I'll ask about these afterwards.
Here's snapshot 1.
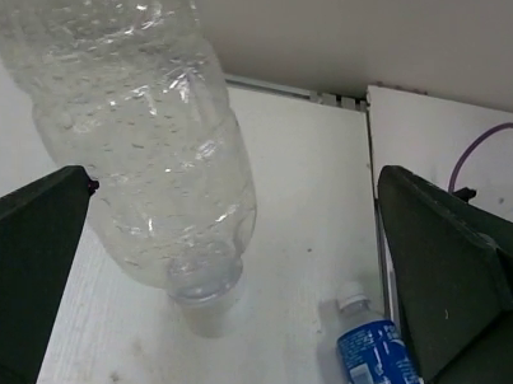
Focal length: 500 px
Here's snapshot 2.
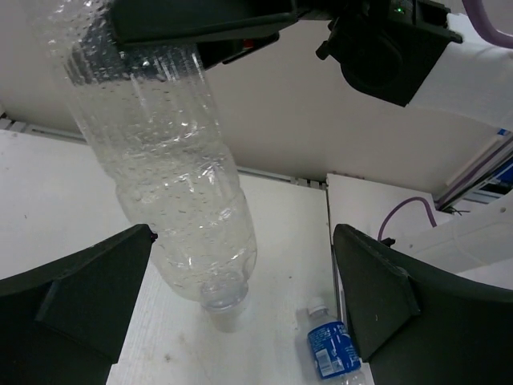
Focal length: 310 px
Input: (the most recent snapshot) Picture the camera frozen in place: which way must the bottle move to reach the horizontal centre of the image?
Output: left
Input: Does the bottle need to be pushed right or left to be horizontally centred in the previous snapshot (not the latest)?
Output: left
